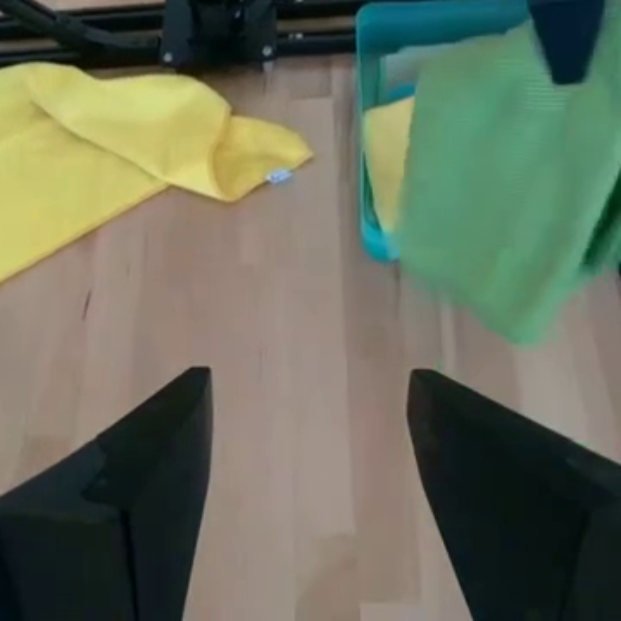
Looking at this frame, how far are the fingertips from the green towel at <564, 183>, in centimetres? Roughly is fine. Number only.
=> 22
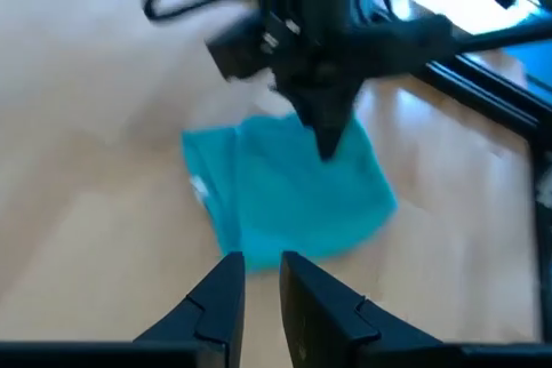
Looking at this frame, how far are the fingertips from the teal towel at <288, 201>, in centimetres? Roughly is fine. Number only.
=> 25
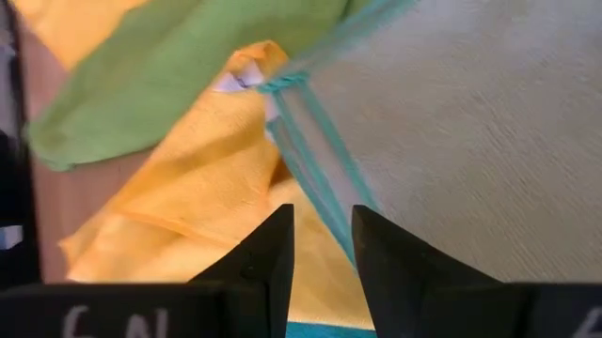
Looking at this frame, how far are the fingertips from the yellow towel at <212, 183>, in centimetres? Roughly is fine. Number only.
=> 12
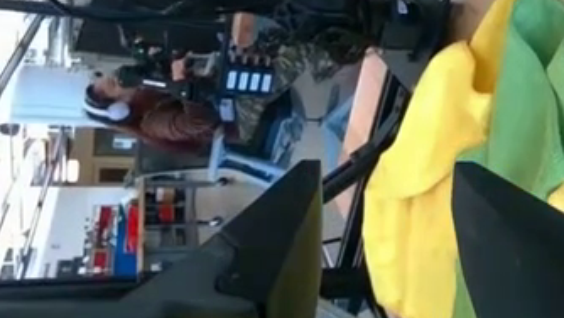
Looking at this frame, how far are the fingertips from the bright green towel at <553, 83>, in centimetres? Roughly is fine. Number only.
=> 34
